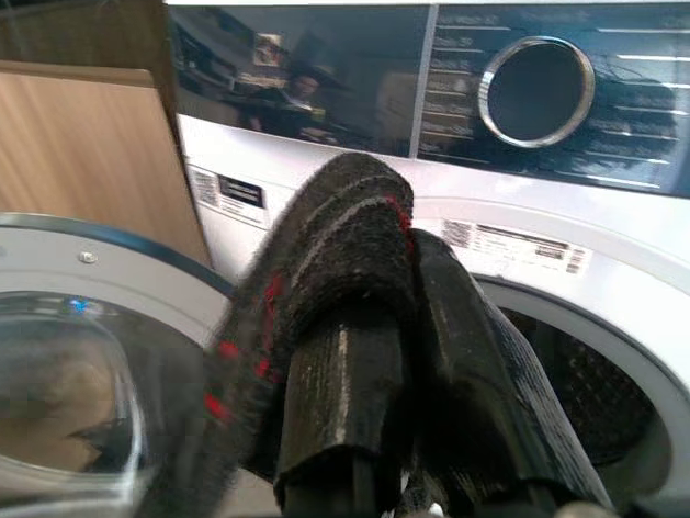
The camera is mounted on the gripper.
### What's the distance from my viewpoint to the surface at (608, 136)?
23.7 cm.

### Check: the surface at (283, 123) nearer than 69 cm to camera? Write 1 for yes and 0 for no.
1

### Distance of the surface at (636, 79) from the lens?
22.3 cm.

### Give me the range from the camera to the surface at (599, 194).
25.2 cm.

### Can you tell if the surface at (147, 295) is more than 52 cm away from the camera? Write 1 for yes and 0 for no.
0

